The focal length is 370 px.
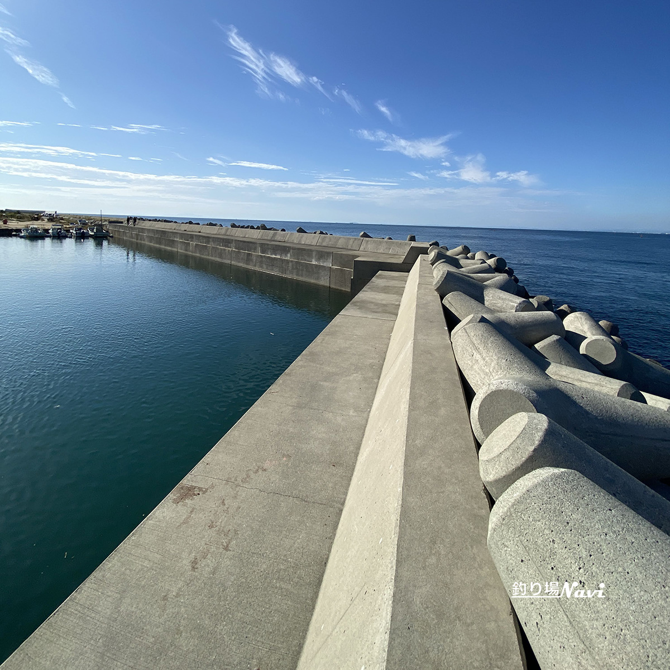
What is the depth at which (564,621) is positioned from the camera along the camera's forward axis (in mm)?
1236

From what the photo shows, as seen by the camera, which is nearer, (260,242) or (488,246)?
(260,242)

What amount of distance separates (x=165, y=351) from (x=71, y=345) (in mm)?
2532

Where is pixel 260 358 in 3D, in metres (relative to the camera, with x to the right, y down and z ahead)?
(-1.89, 0.59, 9.48)

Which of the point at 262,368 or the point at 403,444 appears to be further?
the point at 262,368

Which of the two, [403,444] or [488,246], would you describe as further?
[488,246]

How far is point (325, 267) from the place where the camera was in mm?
20312

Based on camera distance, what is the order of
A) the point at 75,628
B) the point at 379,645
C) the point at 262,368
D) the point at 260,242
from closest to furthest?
the point at 379,645
the point at 75,628
the point at 262,368
the point at 260,242

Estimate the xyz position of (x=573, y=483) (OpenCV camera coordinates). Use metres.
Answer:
(0.95, 0.59, 1.49)

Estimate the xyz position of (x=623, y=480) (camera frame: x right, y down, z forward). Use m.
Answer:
(1.48, 0.74, 1.91)

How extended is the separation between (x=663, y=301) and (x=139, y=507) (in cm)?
2785

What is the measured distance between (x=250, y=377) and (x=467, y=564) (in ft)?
23.2

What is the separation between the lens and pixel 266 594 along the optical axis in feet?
7.98

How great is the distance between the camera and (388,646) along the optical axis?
134cm

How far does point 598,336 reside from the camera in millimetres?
6879

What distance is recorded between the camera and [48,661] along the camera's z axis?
2.12 metres

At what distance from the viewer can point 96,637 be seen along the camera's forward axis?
2217 millimetres

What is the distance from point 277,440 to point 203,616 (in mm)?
1801

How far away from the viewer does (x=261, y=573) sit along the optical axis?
2.57 metres

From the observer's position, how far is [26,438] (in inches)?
233

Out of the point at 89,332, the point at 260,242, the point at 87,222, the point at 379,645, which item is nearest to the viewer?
the point at 379,645

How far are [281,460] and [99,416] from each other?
4.64 metres

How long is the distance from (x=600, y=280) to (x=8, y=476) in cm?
3543
